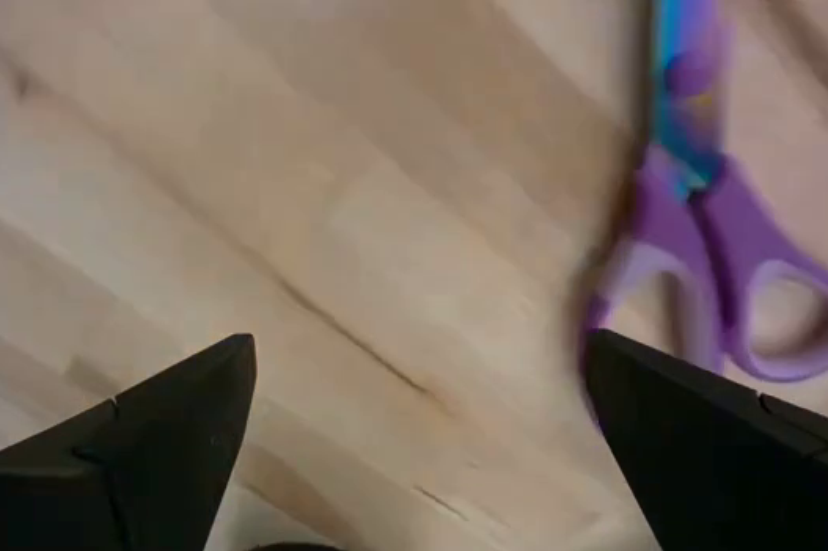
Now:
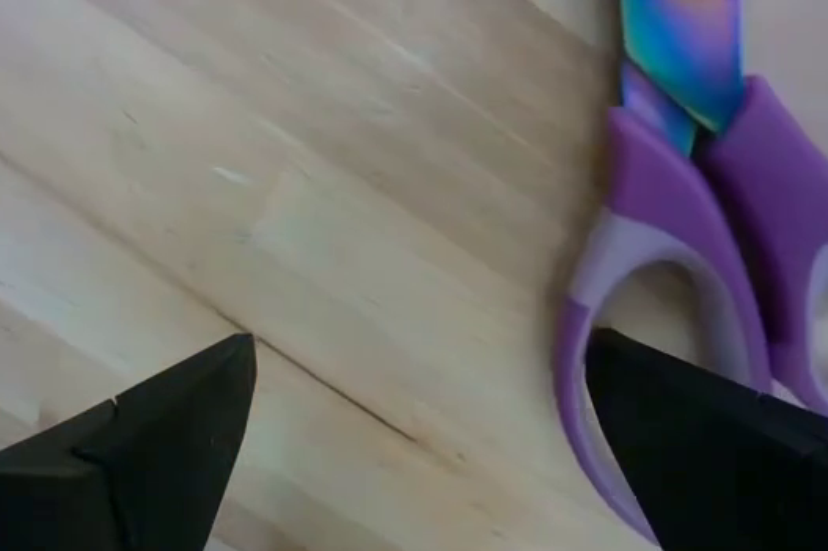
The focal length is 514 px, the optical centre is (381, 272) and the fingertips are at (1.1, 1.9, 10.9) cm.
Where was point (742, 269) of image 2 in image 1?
[712, 277]
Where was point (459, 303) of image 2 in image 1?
[487, 289]
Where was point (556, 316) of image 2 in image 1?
[578, 309]
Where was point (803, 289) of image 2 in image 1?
[746, 290]
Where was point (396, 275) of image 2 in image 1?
[438, 262]
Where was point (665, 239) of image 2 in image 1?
[668, 259]
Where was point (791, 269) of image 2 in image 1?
[740, 276]
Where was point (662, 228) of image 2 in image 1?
[666, 251]
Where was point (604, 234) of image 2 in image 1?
[624, 253]
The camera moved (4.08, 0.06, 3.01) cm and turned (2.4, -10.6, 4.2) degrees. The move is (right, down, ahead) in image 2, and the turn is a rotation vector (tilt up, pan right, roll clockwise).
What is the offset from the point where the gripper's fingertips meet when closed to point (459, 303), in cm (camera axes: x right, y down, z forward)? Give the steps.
In image 1: (487, 289)
Lens distortion: small
With the camera's turn undone = (487, 289) rotated by (-2.4, 10.6, -4.2) degrees = (593, 300)
Parallax in x = 593 − 459 = 134 px
Pixels from centre = 593 − 381 = 212 px
Depth = (focal length × move right − pixels from centre × move ahead) / parallax = (514 × 4.08 − 212 × 3.01) / 134 = (2097.12 − 638.12) / 134 = 1459 / 134 = 10.9 cm
Right of the camera = (x − centre x) × depth / focal length = (459 − 381) × 10.9 / 514 = 1.7 cm
Down from the camera = (y − centre y) × depth / focal length = (303 − 272) × 10.9 / 514 = 0.7 cm
Offset = (right, down, depth) − fingertips = (1.7, 0.7, 10.9) − (1.1, 1.9, 10.9) = (0.6, -1.2, 0.0) cm
Between the fingers? maybe
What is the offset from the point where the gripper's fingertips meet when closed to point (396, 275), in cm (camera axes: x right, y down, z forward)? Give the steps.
In image 1: (438, 262)
Lens distortion: small
With the camera's turn undone = (438, 262) rotated by (-2.4, 10.6, -4.2) degrees = (537, 276)
Parallax in x = 537 − 396 = 141 px
Pixels from centre = 537 − 381 = 156 px
Depth = (focal length × move right − pixels from centre × move ahead) / parallax = (514 × 4.08 − 156 × 3.01) / 141 = (2097.12 − 469.56) / 141 = 1627.56 / 141 = 11.5 cm
Right of the camera = (x − centre x) × depth / focal length = (396 − 381) × 11.5 / 514 = 0.3 cm
Down from the camera = (y − centre y) × depth / focal length = (275 − 272) × 11.5 / 514 = 0.1 cm
Offset = (right, down, depth) − fingertips = (0.3, 0.1, 11.5) − (1.1, 1.9, 10.9) = (-0.8, -1.8, 0.6) cm
Between the fingers? maybe
